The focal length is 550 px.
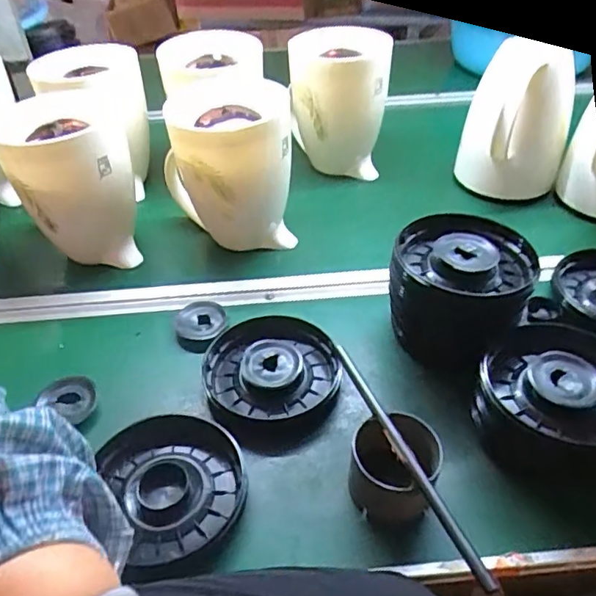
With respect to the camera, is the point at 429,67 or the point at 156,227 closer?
the point at 156,227

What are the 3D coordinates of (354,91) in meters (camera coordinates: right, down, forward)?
(0.081, -0.298, 0.796)

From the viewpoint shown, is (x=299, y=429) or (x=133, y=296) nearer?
(x=299, y=429)

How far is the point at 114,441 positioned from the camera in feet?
1.637

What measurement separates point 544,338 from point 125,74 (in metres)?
0.626

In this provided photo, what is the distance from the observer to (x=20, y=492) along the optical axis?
8.85 inches

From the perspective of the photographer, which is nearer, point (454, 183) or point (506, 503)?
point (506, 503)

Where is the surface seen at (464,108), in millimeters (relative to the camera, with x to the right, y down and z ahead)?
(260, -297, 866)

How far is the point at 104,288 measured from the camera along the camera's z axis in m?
0.652

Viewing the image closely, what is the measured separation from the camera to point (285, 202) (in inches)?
28.23

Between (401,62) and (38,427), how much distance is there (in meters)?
1.148

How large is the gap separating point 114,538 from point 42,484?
4.7cm

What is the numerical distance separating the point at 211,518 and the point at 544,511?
11.74 inches

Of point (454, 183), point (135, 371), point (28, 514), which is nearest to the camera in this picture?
point (28, 514)

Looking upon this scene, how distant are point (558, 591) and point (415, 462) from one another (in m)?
0.241

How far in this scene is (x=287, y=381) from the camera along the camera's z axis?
0.548 metres

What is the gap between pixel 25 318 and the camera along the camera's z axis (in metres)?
0.628

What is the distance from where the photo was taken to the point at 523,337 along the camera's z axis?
0.540 metres

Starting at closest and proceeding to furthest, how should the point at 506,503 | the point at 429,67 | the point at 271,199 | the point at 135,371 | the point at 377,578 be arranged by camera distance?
the point at 377,578 < the point at 506,503 < the point at 135,371 < the point at 271,199 < the point at 429,67

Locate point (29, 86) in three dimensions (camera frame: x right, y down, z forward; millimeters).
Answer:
(-370, -292, 761)

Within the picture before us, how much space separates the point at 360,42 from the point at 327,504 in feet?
1.994

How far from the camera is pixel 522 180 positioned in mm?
797

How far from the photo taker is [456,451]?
0.522m
